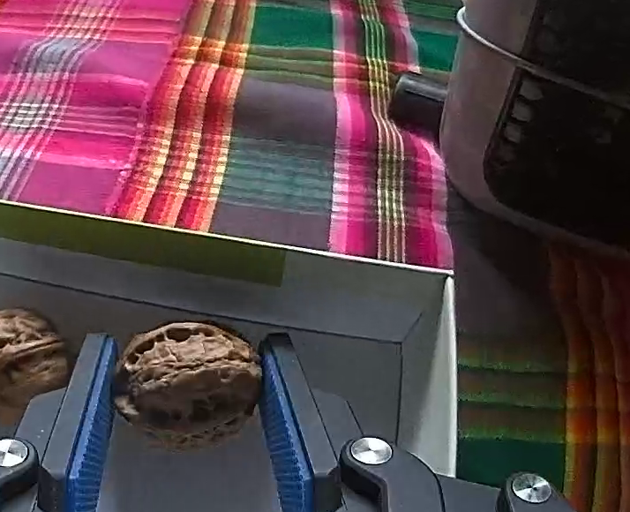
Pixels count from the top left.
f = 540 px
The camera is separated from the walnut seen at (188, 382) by 101 millimeters.
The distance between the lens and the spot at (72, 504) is 68 millimeters.
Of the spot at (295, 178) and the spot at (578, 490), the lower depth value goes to the spot at (578, 490).
